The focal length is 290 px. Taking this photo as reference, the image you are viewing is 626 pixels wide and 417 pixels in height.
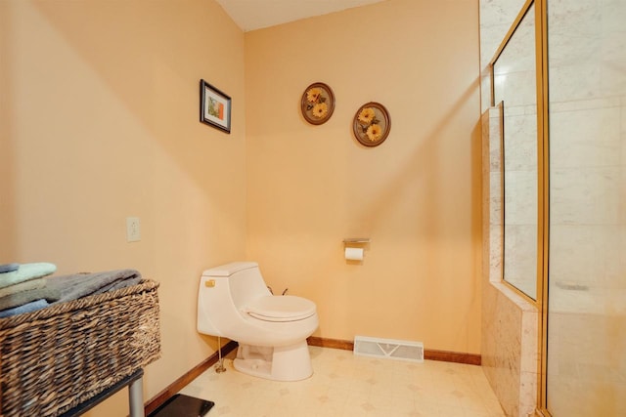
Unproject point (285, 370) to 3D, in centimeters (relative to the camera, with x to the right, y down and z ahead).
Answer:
(-17, 98, 173)

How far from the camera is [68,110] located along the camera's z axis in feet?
3.70

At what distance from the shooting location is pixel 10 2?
3.14 feet

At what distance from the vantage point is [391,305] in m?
2.04

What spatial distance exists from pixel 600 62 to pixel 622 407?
1256 mm

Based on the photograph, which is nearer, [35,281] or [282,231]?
[35,281]

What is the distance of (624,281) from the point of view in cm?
99

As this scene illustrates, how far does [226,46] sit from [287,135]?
0.78 m

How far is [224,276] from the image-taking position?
1758mm

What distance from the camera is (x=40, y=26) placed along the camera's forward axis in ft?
3.39

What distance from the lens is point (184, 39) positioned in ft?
5.61

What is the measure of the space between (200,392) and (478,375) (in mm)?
1682

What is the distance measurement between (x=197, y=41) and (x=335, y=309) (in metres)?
2.06

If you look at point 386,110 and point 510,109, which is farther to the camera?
point 386,110

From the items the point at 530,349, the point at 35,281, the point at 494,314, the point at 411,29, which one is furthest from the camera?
the point at 411,29

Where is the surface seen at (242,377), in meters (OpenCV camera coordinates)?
(-0.44, 1.06, 1.78)

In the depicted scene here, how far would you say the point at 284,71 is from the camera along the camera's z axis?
7.47 ft

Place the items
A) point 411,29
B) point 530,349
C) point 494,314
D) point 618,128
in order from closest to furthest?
1. point 618,128
2. point 530,349
3. point 494,314
4. point 411,29

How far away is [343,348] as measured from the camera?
212 cm

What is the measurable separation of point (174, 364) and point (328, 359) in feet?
3.19

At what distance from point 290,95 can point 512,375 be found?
2.23 meters

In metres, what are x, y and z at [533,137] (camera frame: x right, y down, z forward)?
(1.09, -0.35, 1.41)

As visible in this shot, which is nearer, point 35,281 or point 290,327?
point 35,281
